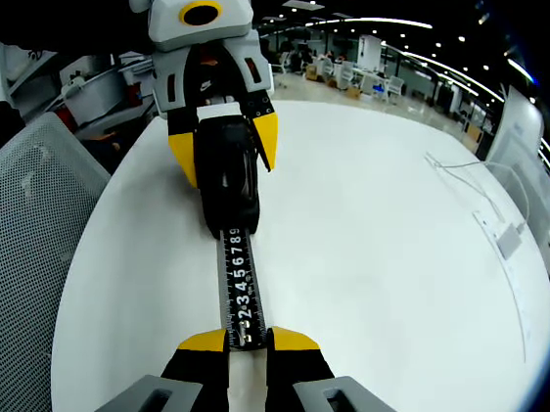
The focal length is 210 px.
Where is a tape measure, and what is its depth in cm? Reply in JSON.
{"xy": [245, 325], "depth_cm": 11.5}
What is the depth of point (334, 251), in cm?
16.3
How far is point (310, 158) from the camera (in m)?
0.253
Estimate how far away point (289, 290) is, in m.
0.145
